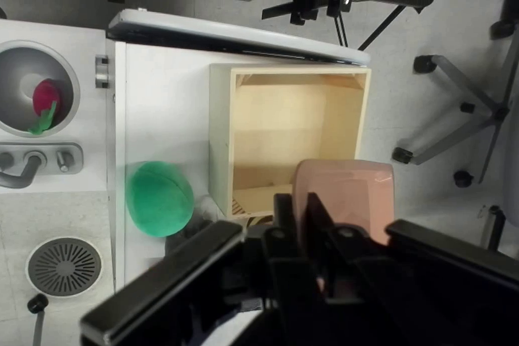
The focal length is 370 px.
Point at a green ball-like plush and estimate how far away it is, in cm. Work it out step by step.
Pixel: (160, 201)
Edges: (147, 162), (172, 233)
Size in the image = √((172 − 147)² + (233 − 162)²) = 75 px
Real size ≈ 6.7 cm
Depth = focal length × real size / size in the image = 370 × 6.7 / 75 = 33.1 cm
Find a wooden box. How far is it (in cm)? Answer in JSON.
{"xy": [287, 111], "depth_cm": 38.4}
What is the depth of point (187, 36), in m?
0.332
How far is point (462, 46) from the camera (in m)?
1.462
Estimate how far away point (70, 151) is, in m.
0.678
